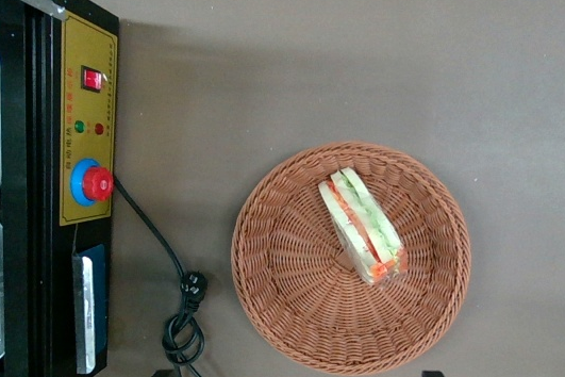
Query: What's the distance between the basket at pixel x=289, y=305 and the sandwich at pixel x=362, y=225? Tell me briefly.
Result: roughly 7.1 in
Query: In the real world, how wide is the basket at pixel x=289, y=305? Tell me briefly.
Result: Close to 11.7 in.
